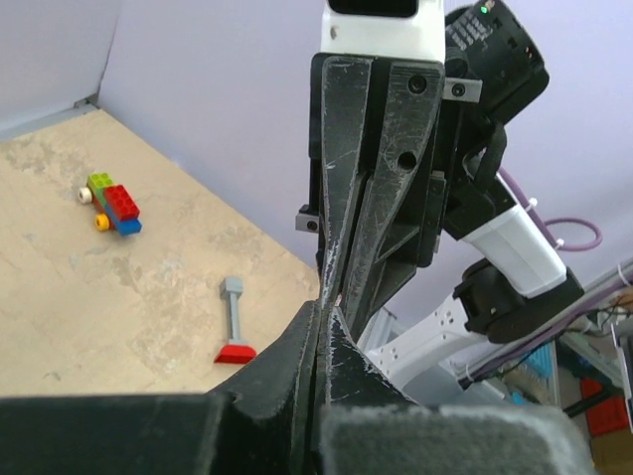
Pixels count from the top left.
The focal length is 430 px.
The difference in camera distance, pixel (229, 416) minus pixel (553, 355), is -45.8 inches.
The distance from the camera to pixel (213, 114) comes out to 35.5 inches.
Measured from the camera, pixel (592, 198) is 27.1 inches away.
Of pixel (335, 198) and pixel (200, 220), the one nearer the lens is pixel (335, 198).
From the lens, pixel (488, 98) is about 10.4 inches away.
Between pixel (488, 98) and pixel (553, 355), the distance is 46.8 inches.
